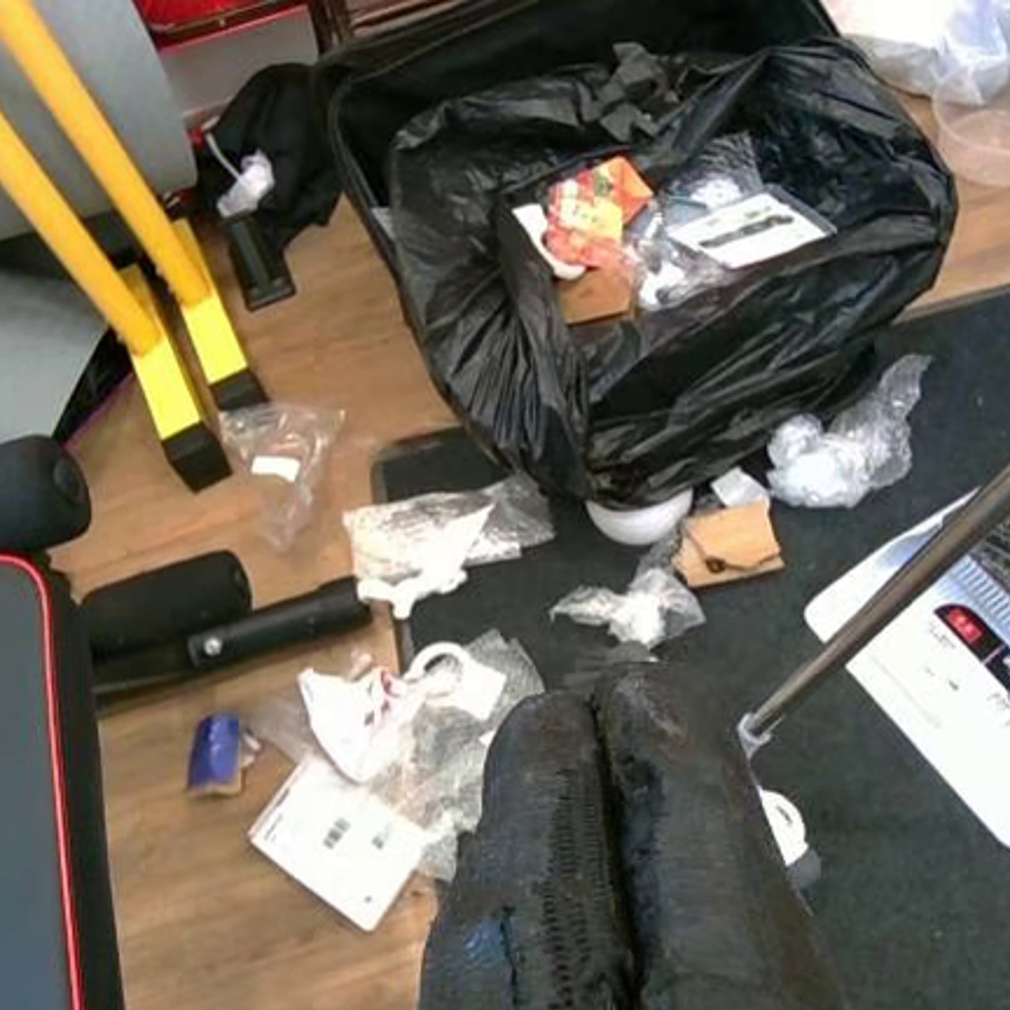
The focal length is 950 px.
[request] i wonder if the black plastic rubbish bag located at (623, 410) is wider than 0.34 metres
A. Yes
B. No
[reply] A
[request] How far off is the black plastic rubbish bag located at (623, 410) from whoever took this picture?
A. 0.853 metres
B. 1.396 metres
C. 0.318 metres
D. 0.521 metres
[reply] A
